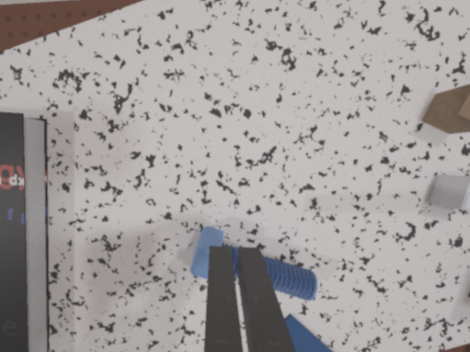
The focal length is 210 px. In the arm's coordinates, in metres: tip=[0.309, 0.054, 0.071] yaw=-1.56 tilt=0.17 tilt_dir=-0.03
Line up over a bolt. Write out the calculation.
Bolt: pixel (277, 270)
Where the gripper would land: (226, 220)
Offset right in the image ≈ 0.034 m
Offset up in the image ≈ -0.026 m
Image right, in the arm's axes = (cos(yaw), sin(yaw)) = (cos(-1.56), sin(-1.56)) = (0.011, -1.000)
Image up, in the arm's axes = (-sin(yaw), cos(yaw)) = (1.000, 0.011)
Move = offset right × image right + offset up × image up = 0.034 × (0.011, -1.000) + (-0.026) × (1.000, 0.011) = (-0.026, -0.034) m
Goal = tip + move = (0.309, 0.054) + (-0.026, -0.034) = (0.283, 0.020) m
Distance to move = √((-0.026)² + (-0.034)²) = 0.043 m
Lined up before moving (within 0.02 m)? 0.043 ≥ 0.02, so no
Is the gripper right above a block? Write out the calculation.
Block: pixel (452, 192)
Where the gripper would land: (226, 220)
Offset right in the image ≈ 0.149 m
Offset up in the image ≈ 0.026 m
Image right, in the arm's axes = (cos(yaw), sin(yaw)) = (cos(-1.56), sin(-1.56)) = (0.011, -1.000)
Image up, in the arm's axes = (-sin(yaw), cos(yaw)) = (1.000, 0.011)
Move = offset right × image right + offset up × image up = 0.149 × (0.011, -1.000) + 0.026 × (1.000, 0.011) = (0.028, -0.149) m
Goal = tip + move = (0.309, 0.054) + (0.028, -0.149) = (0.337, -0.095) m
Distance to move = √(0.028² + (-0.149)²) = 0.152 m
Lined up (within 0.02 m)? 0.152 ≥ 0.02, so no
